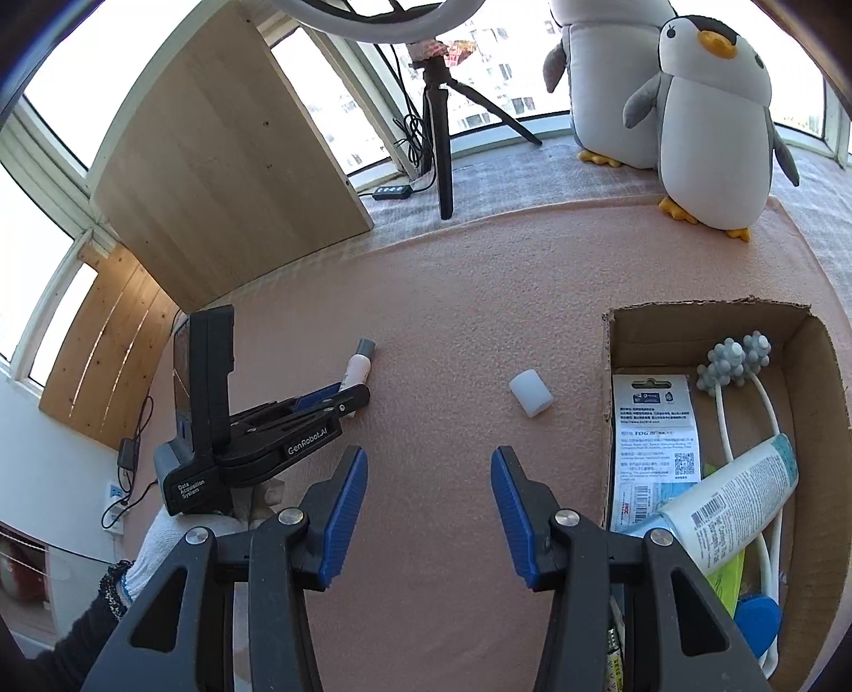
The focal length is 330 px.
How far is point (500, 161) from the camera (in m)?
0.381
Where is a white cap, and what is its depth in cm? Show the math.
Pixel: (530, 393)
Edge pixels: (518, 373), (543, 411)
Apparent span = sqrt((543 - 518)**2 + (411 - 373)**2) = 45 px
Actual span ~ 3.1 cm
Distance = focal length * actual span / apparent span = 330 * 3.1 / 45 = 22.7 cm
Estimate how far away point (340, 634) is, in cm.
19.2
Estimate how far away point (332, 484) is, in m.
0.095
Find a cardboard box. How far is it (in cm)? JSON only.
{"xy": [607, 426], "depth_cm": 13.5}
